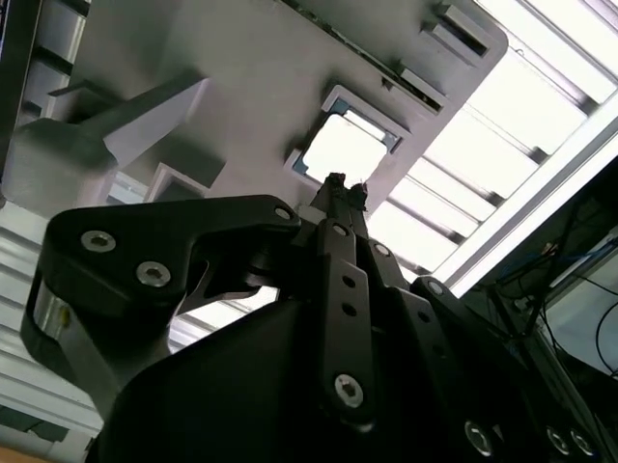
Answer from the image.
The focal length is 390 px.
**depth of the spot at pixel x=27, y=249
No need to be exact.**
322 millimeters.

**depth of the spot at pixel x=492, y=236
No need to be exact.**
292 millimeters.

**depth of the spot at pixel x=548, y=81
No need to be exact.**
234 millimeters.

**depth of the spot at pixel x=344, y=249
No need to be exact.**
112 millimeters.

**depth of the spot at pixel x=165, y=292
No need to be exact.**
72 millimeters.

